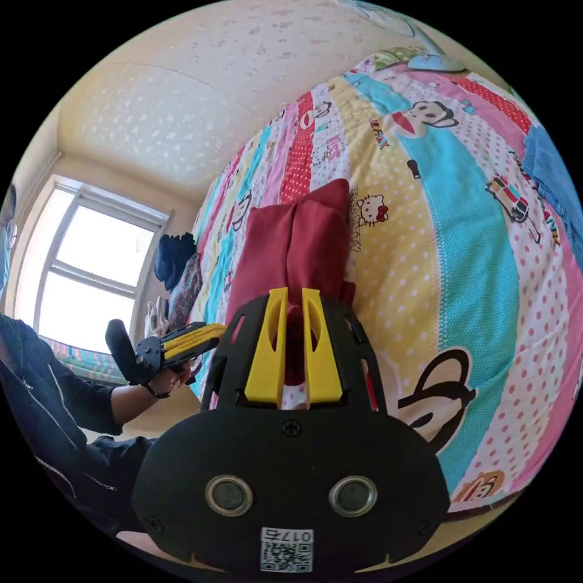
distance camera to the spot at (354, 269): 22.3 centimeters
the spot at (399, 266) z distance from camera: 17.6 centimeters
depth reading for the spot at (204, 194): 162.7 centimeters
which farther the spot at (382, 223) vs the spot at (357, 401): The spot at (382, 223)
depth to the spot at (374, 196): 22.5 centimeters
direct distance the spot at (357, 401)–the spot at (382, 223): 23.3 centimeters
